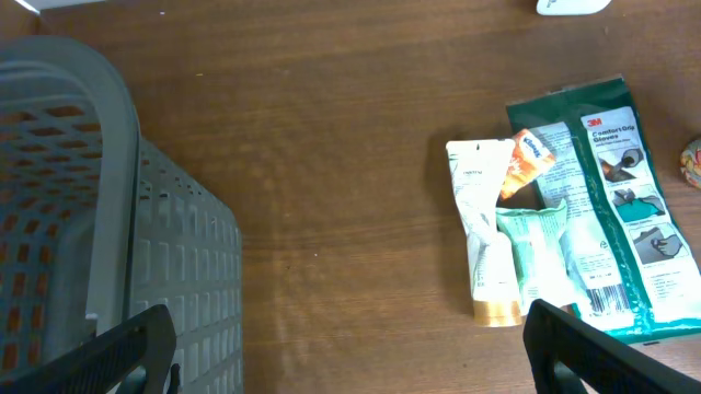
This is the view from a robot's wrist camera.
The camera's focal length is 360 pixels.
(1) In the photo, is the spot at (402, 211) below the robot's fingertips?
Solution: No.
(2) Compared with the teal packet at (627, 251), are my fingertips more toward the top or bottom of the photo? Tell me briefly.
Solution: The fingertips are closer to the bottom edge than the teal packet at (627, 251).
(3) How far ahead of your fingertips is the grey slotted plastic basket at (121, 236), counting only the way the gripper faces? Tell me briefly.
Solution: The grey slotted plastic basket at (121, 236) is 7.0 cm ahead.
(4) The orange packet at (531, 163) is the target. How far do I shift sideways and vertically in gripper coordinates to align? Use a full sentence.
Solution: The gripper should go 20.8 cm to the right and 7.3 cm down.
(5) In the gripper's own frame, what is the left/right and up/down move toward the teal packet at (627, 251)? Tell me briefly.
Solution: Move 30.4 cm to the right and 15.2 cm down.
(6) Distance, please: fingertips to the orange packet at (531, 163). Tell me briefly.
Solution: 38.3 cm from the fingertips.
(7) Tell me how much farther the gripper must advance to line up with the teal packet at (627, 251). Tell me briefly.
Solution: The teal packet at (627, 251): 25.3 cm.
